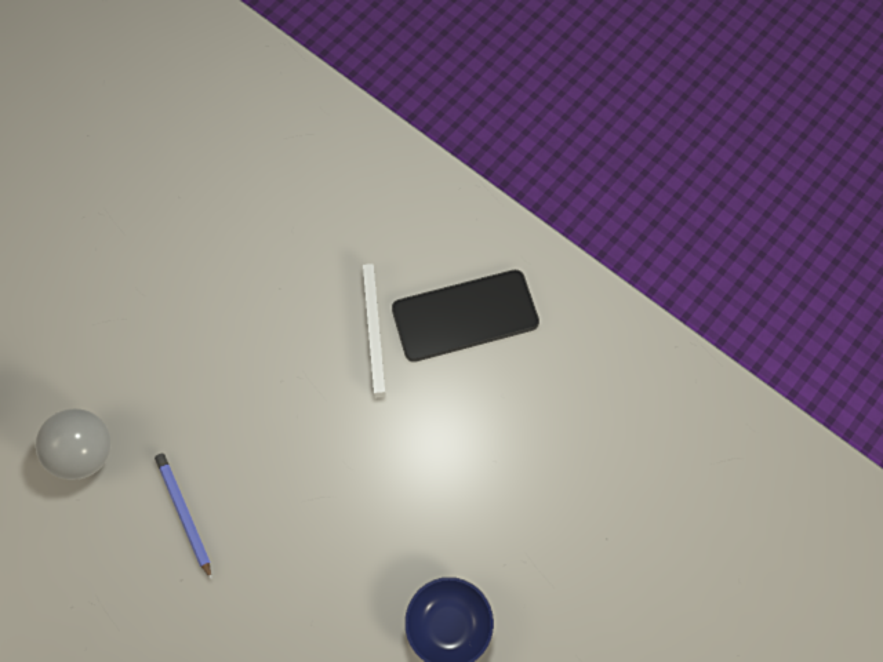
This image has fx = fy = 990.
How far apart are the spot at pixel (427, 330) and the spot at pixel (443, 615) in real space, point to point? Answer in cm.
About 28 cm
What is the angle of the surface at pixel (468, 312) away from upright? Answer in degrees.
About 90 degrees
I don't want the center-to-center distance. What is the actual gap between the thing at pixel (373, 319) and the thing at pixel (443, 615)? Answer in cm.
About 19 cm
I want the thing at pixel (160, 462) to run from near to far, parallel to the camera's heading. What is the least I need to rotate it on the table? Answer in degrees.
About 30 degrees
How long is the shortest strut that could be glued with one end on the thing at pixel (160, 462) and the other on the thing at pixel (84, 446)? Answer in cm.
About 4 cm
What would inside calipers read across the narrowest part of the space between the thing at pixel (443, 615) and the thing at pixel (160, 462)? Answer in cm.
About 18 cm
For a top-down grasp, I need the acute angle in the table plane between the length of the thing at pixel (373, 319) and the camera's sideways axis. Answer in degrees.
About 84 degrees
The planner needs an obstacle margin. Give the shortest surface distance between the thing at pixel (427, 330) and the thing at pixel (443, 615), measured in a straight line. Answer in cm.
About 22 cm
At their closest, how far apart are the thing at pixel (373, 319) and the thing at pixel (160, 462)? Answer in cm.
About 21 cm
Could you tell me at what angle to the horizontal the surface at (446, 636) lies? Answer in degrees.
About 0 degrees
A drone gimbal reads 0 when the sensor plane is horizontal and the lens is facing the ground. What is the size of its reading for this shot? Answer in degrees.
About 20 degrees
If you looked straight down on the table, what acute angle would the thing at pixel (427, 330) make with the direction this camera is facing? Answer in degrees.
About 71 degrees
